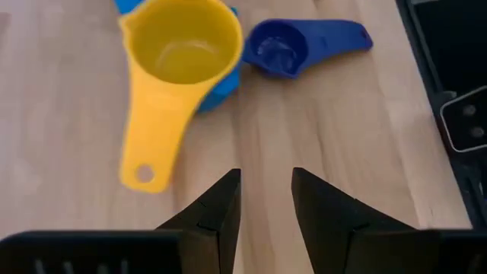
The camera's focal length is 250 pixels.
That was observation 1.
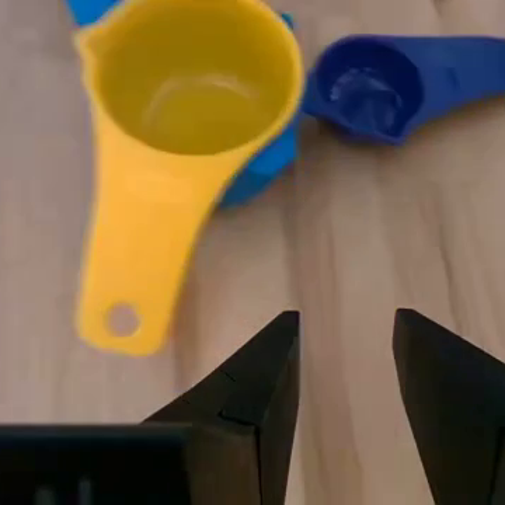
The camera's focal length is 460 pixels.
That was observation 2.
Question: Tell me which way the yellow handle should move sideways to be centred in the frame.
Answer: Right

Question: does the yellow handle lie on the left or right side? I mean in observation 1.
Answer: Left

